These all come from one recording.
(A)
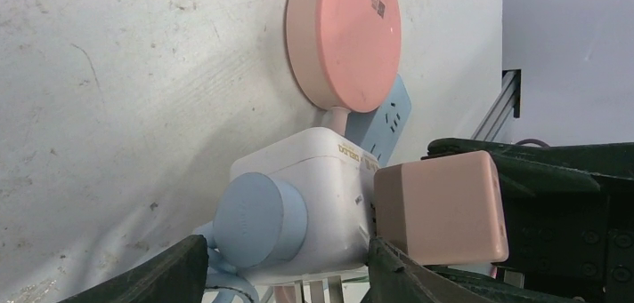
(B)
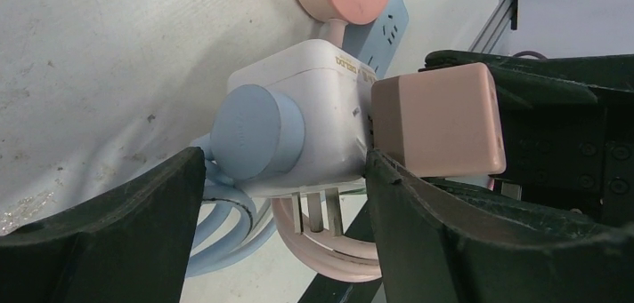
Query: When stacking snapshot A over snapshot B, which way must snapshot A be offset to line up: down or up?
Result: up
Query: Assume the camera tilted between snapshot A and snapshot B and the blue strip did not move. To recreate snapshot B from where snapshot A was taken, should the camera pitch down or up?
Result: down
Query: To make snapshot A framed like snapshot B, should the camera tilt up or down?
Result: down
